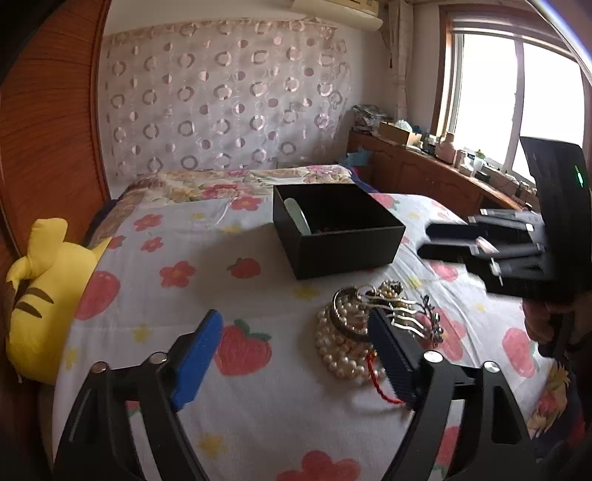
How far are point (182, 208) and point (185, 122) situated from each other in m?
1.760

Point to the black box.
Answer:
[335,229]

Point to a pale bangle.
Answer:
[296, 217]

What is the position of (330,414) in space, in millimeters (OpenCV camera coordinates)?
(24, 115, 129)

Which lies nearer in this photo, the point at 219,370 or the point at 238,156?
the point at 219,370

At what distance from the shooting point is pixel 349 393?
0.143m

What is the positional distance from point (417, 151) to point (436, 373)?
74.55 inches

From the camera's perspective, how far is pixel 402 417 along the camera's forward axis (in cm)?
12.4

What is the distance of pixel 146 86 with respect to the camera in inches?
47.70

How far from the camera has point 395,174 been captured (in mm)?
1663

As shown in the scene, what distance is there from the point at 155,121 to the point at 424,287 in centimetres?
215.2

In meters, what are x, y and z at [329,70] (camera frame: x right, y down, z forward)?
(0.315, -1.703, 1.621)

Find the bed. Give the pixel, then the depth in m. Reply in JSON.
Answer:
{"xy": [259, 426], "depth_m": 0.120}

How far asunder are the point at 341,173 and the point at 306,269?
4.158ft

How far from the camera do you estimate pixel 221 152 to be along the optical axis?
1848mm

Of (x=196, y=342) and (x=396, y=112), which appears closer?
(x=196, y=342)

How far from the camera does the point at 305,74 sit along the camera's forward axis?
5.248 feet

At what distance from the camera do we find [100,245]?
46.8 centimetres

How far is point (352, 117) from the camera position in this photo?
2.005 m

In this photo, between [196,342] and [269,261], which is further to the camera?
[269,261]
